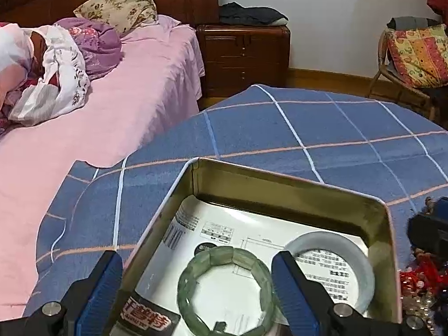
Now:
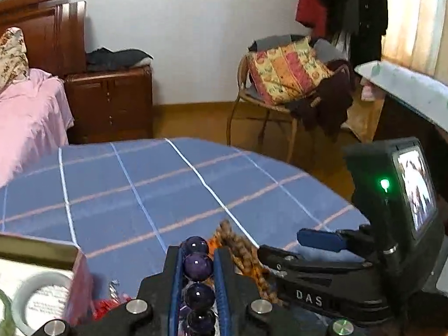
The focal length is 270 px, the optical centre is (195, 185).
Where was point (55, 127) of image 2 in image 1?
[191, 73]
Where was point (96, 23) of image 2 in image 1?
out of view
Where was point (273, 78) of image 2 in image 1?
[413, 60]
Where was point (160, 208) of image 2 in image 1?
[403, 172]
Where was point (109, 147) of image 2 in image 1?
[320, 94]
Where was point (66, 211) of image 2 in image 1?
[306, 156]
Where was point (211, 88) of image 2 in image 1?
[342, 59]
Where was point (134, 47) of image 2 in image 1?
[268, 6]
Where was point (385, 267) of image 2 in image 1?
moved
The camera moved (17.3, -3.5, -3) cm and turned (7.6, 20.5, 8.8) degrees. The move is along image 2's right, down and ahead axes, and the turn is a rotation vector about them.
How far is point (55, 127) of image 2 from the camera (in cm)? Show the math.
Same point in image 1: (191, 73)
Lens distortion: too large to triangulate
Estimated depth ≈ 114.0 cm
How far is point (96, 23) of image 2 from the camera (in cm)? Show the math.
Same point in image 1: out of view, so can't triangulate
Estimated depth ≈ 153.2 cm
